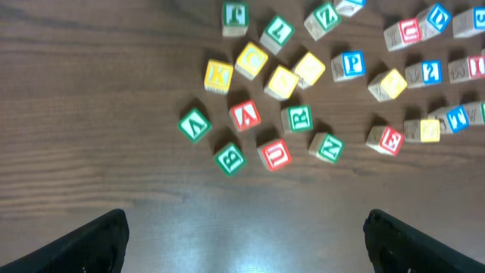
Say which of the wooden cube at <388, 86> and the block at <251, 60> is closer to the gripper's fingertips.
block

